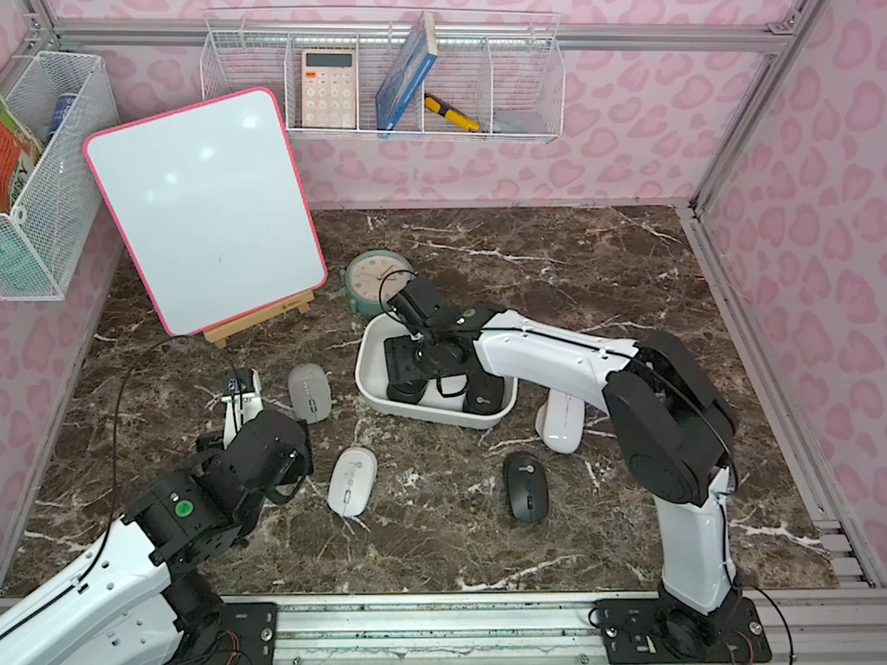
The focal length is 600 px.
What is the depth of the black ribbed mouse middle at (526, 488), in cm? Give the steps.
Endpoints: (526, 452), (526, 523)
True span: about 9.8 cm
Span in the image = 523 - 452 = 71 px
Distance = focal length * true span / span in the image = 600 * 9.8 / 71 = 82.8 cm
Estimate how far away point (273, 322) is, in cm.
105.5
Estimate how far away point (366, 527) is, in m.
0.836
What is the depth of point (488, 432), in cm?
91.9
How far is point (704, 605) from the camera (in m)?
0.622
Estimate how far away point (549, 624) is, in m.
0.766
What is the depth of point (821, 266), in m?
0.952
